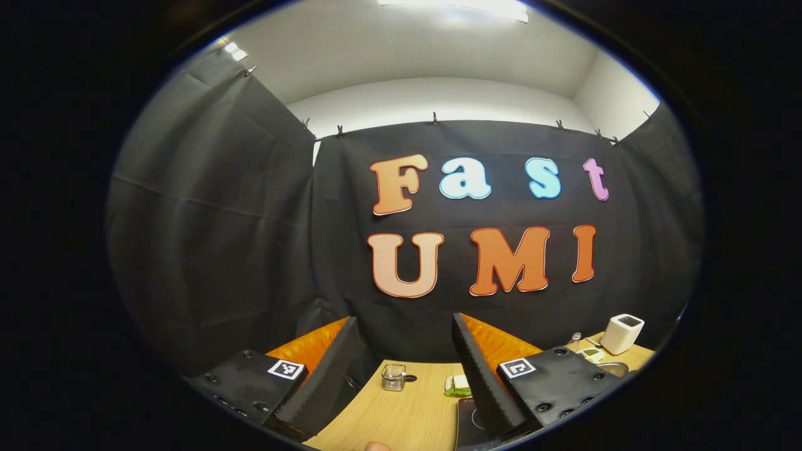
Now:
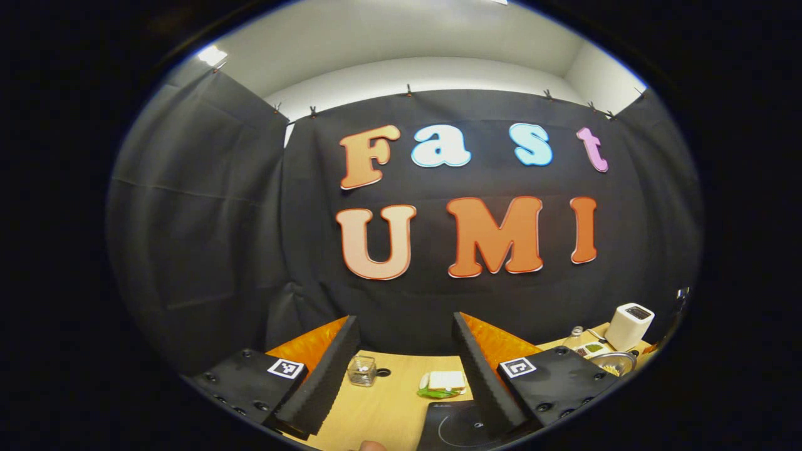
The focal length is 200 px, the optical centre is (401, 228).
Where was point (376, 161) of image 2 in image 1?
[406, 190]
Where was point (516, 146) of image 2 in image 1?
[530, 181]
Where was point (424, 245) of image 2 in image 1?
[449, 269]
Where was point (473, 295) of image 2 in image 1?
[488, 311]
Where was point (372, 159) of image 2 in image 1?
[403, 187]
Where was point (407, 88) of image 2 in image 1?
[433, 116]
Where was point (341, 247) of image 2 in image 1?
[371, 268]
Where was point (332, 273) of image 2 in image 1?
[359, 290]
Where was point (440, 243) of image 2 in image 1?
[463, 267]
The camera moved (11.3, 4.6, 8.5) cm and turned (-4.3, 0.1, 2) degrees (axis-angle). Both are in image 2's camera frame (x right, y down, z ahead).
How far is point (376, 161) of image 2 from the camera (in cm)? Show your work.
Match in image 1: (406, 190)
Lens distortion: too large to triangulate
Depth by eye ~ 74.6 cm
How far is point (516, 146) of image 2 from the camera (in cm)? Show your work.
Match in image 1: (530, 181)
Lens distortion: too large to triangulate
Depth by eye ~ 62.0 cm
